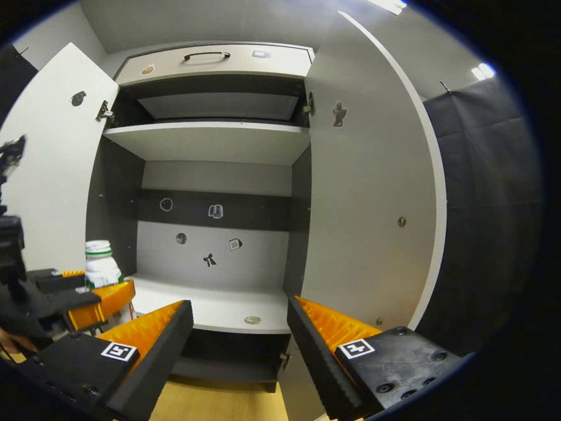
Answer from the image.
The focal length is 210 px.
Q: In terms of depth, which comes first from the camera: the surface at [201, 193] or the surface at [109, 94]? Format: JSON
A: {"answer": "surface at [109, 94]"}
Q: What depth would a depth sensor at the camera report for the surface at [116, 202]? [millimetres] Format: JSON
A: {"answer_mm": 412}
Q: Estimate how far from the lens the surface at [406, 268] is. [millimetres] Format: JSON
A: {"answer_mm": 134}
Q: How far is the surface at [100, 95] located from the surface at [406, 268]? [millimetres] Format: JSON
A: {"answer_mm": 604}
